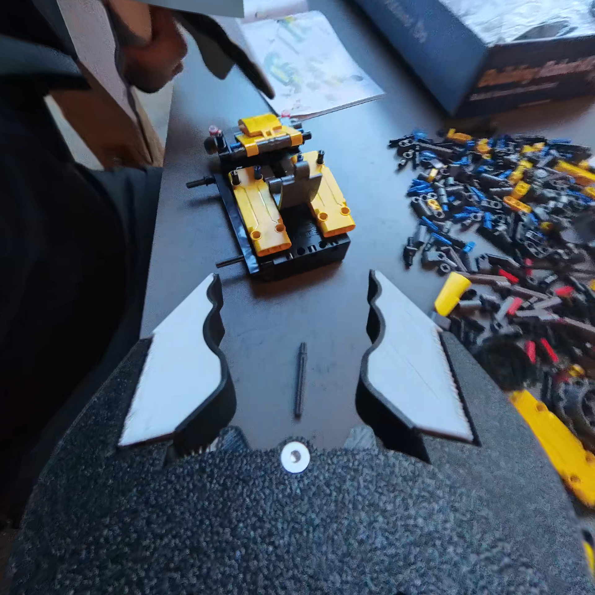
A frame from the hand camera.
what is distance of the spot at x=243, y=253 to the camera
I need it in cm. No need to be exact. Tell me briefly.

Somewhere near 17 centimeters.

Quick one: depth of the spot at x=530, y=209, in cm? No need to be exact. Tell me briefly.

The spot at x=530, y=209 sits about 21 centimeters away.

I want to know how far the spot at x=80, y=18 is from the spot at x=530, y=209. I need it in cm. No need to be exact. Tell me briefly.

approx 35 centimeters

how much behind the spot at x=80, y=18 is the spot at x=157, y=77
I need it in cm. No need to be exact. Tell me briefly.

By about 7 centimeters.

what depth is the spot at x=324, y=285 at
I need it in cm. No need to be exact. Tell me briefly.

The camera is 19 centimeters from the spot at x=324, y=285.

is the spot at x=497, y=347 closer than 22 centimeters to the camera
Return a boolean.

True

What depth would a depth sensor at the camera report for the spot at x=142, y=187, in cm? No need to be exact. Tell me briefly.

Around 33 centimeters.

